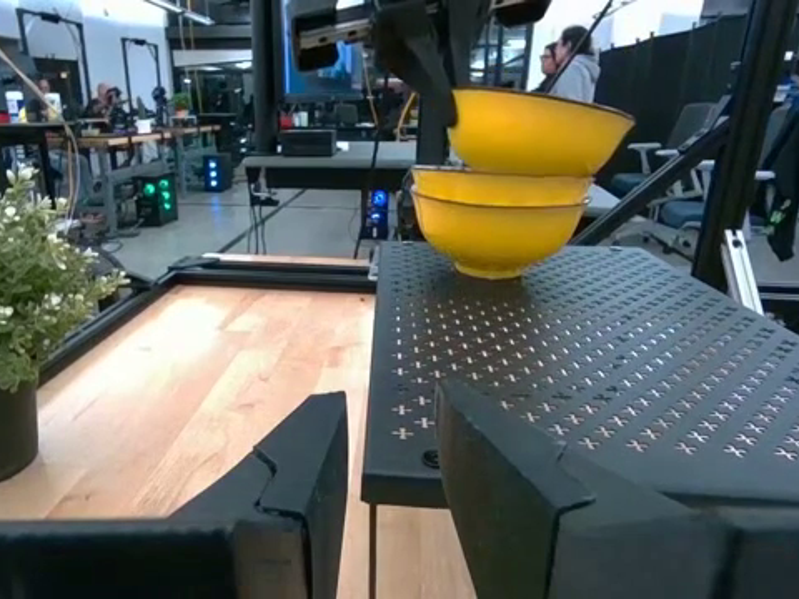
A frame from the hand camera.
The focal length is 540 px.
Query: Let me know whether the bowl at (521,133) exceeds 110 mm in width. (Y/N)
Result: N.
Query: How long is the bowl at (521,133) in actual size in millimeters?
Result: 102 mm.
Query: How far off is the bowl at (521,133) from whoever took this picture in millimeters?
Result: 323 mm.
